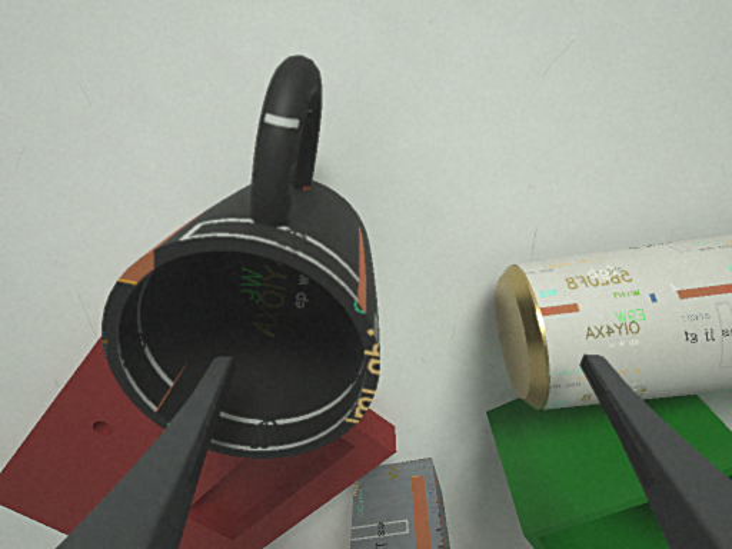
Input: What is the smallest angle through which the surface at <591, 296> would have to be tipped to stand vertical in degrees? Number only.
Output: 32
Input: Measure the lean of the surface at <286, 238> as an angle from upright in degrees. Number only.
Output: 1
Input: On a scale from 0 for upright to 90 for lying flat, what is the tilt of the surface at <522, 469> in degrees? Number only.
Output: 0
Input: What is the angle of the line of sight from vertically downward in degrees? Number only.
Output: 27
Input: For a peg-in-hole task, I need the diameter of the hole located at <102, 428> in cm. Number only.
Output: 0.9
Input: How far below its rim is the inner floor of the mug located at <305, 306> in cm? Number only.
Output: 6.8
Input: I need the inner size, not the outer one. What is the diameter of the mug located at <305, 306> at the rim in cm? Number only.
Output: 6.4
